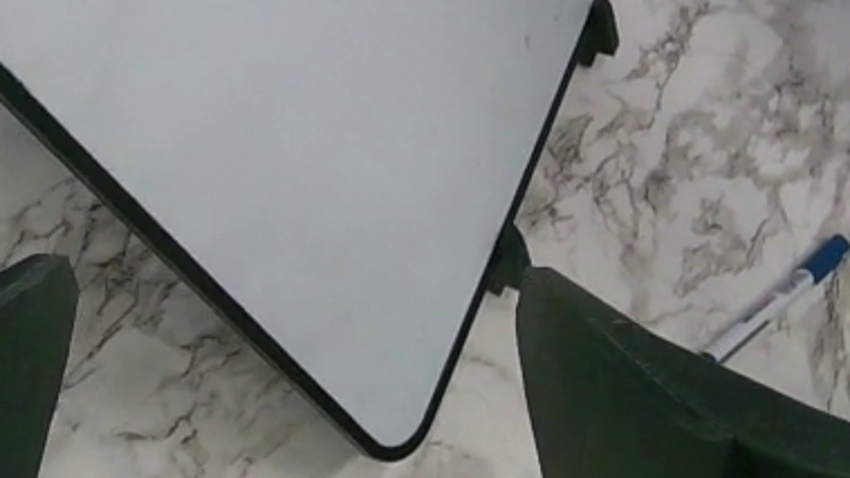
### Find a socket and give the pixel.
not found

